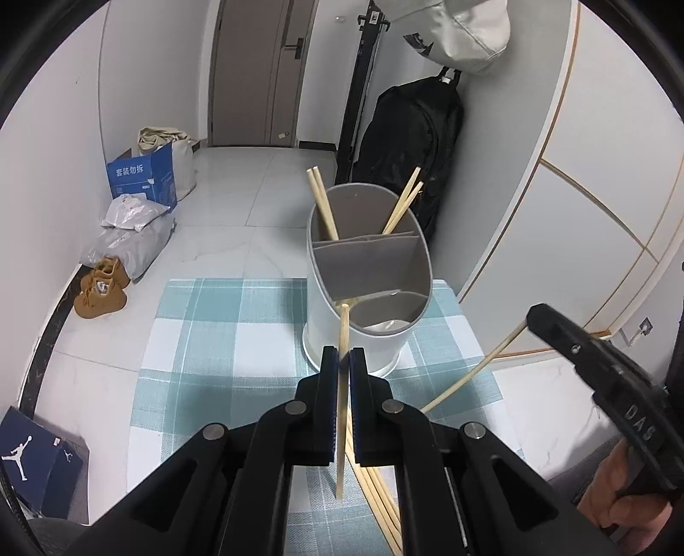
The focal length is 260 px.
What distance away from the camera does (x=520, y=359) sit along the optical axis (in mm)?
783

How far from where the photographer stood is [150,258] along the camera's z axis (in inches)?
33.57

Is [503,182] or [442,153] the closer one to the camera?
[503,182]

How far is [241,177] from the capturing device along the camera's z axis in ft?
5.05

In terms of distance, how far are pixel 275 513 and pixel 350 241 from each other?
0.653ft

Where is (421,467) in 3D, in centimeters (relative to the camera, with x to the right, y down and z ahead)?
(2.0, 4.3, 5.2)

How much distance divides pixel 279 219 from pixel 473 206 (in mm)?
1007

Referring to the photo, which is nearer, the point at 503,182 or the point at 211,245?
the point at 503,182

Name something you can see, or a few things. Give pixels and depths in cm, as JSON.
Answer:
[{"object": "teal checked cloth", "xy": [222, 325], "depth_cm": 29.8}]

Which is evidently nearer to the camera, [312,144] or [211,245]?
[211,245]

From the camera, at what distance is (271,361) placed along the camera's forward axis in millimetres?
279

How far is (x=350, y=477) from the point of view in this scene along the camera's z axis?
20.2 centimetres

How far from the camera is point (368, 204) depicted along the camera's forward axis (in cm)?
23.7

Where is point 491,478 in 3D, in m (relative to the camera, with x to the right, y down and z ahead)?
(0.036, 0.045, 0.044)

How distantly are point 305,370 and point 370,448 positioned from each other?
0.742 ft

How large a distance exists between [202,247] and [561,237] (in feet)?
3.94

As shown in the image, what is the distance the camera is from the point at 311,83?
5.626ft

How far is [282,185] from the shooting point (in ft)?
4.98
